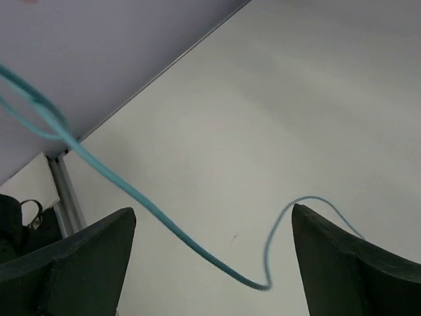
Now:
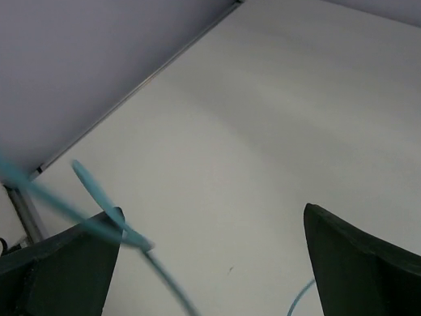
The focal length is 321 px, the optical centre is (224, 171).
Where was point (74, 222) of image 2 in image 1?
[99, 189]
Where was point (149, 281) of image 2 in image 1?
[159, 245]
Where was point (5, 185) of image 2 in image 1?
[46, 155]
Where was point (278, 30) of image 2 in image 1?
[308, 4]
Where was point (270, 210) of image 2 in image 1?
[279, 181]
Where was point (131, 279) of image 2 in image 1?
[143, 243]
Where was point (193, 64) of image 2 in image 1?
[220, 42]
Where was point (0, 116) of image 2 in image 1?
[43, 92]
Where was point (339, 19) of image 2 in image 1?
out of view
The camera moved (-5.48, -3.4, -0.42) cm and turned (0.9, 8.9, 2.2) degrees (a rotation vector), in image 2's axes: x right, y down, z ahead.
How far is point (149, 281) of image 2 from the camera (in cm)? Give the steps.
Same point in image 1: (159, 245)
Lens distortion: small
Corrected for the turn = (159, 245) rotated by (-0.9, -8.9, -2.2) degrees = (108, 257)
Parallax in x = 108 − 149 = -41 px
Pixels from centre = 108 − 224 = -116 px
Depth = (focal length × move right − pixels from centre × move ahead) / parallax = (321 × (-5.48) − (-116) × (-0.42)) / (-41) = (-1759.08 − 48.72) / (-41) = -1807.8 / (-41) = 44.1 cm
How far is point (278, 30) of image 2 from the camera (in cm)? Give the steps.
Same point in image 1: (308, 4)
Lens distortion: small
Corrected for the turn = (308, 4) rotated by (-0.9, -8.9, -2.2) degrees = (250, 13)
Parallax in x = 250 − 278 = -28 px
Pixels from centre = 250 − 224 = 26 px
Depth = (focal length × move right − pixels from centre × move ahead) / parallax = (321 × (-5.48) − 26 × (-0.42)) / (-28) = (-1759.08 − (-10.92)) / (-28) = -1748.16 / (-28) = 62.4 cm
